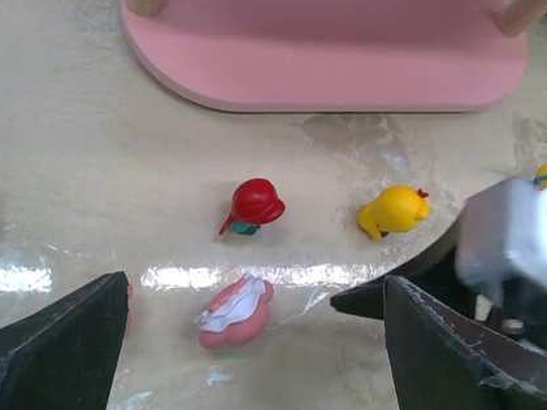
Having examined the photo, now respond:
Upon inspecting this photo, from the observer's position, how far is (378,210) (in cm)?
39.5

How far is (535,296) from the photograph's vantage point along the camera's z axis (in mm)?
166

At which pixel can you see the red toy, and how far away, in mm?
[254,205], 351 mm

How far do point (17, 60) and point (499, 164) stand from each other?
1.417 ft

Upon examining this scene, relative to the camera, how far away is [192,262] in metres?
0.37

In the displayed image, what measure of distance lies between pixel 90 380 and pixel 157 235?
0.851 feet

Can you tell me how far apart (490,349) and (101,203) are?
32.3 centimetres

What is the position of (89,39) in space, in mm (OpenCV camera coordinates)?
(-147, -132, 403)

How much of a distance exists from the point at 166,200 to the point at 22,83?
0.14m

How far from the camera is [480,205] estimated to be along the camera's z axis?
7.65 inches

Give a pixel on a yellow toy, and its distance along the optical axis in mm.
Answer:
[393,210], 383 mm

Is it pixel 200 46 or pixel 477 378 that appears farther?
pixel 200 46

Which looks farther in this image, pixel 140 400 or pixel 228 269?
pixel 228 269

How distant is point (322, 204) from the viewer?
0.42 metres

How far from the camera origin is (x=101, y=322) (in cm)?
12.5

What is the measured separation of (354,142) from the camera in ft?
1.47

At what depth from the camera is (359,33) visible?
0.45m

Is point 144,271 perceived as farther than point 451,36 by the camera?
No

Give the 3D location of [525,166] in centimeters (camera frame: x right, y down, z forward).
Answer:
(25.0, -3.8, 49.7)
